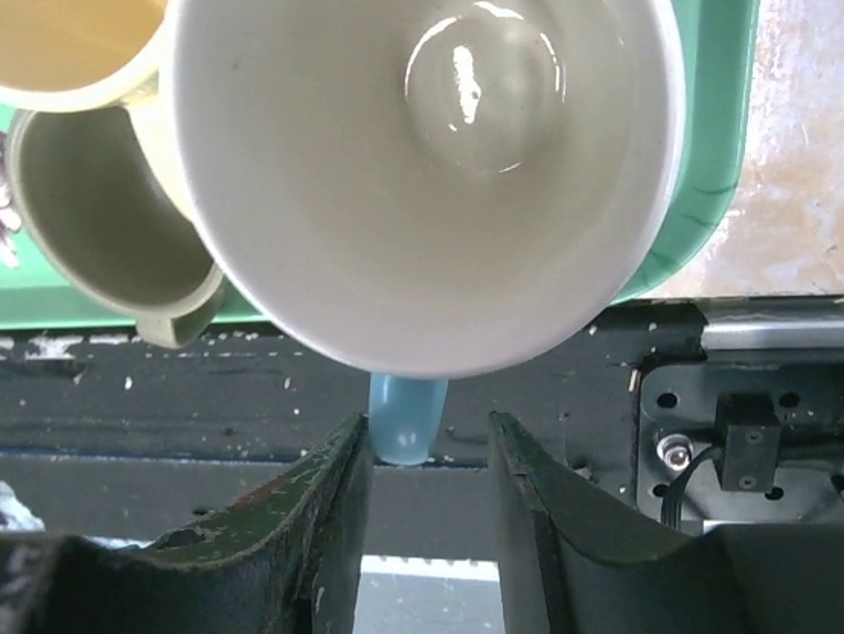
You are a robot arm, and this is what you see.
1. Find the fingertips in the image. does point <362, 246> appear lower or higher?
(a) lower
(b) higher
(b)
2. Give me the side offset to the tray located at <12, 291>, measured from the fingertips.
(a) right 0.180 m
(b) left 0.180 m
(b)
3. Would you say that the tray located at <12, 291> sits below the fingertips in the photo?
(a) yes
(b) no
(b)
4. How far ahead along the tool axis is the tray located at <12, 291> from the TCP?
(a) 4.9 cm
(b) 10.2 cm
(b)
